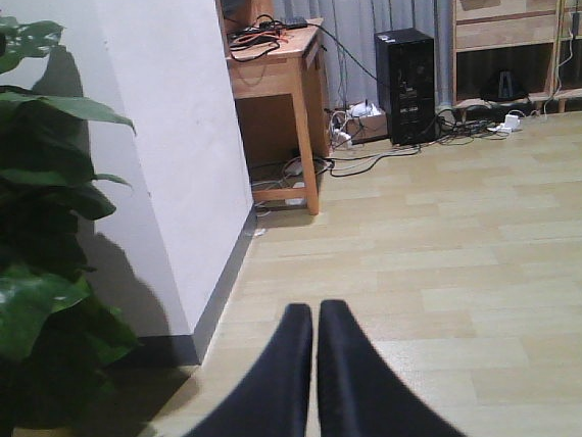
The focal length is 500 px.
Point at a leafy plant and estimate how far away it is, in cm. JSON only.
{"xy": [40, 241], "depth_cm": 100.8}
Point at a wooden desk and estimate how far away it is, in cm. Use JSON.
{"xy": [276, 80], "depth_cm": 207.4}
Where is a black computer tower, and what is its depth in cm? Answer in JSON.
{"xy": [407, 84], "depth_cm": 283.9}
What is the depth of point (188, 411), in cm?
134.1
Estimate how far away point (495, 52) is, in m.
3.350
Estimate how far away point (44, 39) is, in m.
1.009
